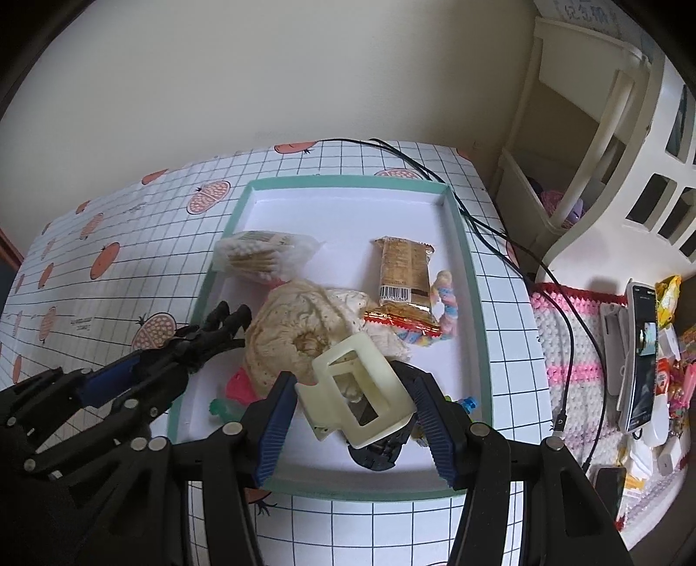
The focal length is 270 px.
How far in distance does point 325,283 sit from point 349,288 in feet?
0.073

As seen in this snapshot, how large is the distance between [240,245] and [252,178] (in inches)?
7.44

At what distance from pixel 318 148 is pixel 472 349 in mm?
346

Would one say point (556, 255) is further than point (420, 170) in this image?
No

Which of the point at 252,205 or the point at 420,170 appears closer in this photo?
the point at 252,205

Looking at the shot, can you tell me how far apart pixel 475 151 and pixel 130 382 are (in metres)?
0.554

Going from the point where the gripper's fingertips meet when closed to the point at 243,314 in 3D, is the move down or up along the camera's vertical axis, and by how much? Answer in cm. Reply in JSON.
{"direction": "up", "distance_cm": 3.1}

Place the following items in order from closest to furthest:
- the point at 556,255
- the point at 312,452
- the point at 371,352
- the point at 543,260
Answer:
the point at 371,352
the point at 312,452
the point at 556,255
the point at 543,260

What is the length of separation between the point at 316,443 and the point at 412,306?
0.118 meters

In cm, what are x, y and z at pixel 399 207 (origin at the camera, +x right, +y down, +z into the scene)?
(5.2, -11.1, 28.1)

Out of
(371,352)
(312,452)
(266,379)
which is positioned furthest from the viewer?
(312,452)

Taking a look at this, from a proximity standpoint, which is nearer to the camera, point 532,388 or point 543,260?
point 532,388

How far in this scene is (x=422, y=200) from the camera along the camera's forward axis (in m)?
0.282

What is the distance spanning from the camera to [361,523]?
145 millimetres

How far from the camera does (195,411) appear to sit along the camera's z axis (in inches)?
7.14

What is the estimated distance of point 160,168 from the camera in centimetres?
39.7

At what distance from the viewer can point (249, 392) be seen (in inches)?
6.43

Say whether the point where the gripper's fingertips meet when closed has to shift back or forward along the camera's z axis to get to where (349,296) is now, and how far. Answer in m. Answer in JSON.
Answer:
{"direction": "forward", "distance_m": 0.045}

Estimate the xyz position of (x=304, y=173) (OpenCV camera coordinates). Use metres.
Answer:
(-0.065, -0.177, 0.320)

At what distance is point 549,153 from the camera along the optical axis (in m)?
0.336

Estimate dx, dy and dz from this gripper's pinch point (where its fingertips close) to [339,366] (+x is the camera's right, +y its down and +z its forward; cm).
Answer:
(-0.8, -0.6, 0.3)

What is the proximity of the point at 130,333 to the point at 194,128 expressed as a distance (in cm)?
38.1

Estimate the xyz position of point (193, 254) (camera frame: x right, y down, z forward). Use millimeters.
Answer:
(-181, -59, 261)

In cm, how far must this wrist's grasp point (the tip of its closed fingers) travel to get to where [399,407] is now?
2.8

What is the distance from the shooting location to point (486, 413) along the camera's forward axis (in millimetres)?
159

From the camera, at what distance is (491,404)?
15.5 cm

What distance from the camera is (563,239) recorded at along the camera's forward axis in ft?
0.615
